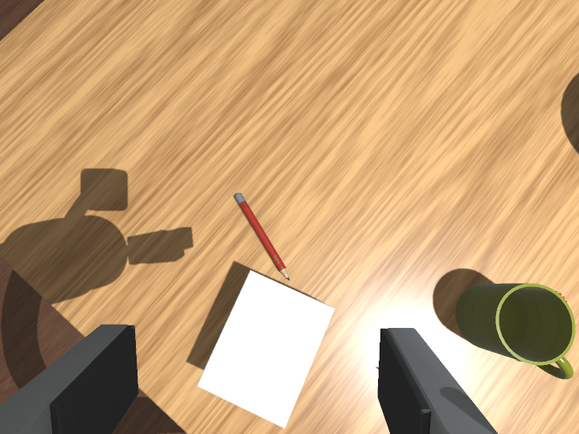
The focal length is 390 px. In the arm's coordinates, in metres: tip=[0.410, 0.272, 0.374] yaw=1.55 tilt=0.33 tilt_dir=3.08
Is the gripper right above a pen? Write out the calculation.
Pen: at (261, 235)
Spot straight below the gripper: (279, 306)
Error right in the image: about -0.024 m
Error up in the image: about 0.081 m
Image right, in the arm's axes = (cos(yaw), sin(yaw)) = (cos(1.55), sin(1.55)) = (0.021, 1.000)
Image up, in the arm's axes = (-sin(yaw), cos(yaw)) = (-1.000, 0.021)
Move = error right * image right + error up * image up = -0.024 * (0.021, 1.000) + 0.081 * (-1.000, 0.021) = (-0.082, -0.022) m
Target = tip + move = (0.410, 0.272) + (-0.082, -0.022) = (0.328, 0.250) m
Length of the move = sqrt((-0.082)^2 + (-0.022)^2) = 0.085 m
Lined up (within 0.02 m)? 0.085 >= 0.02, so no
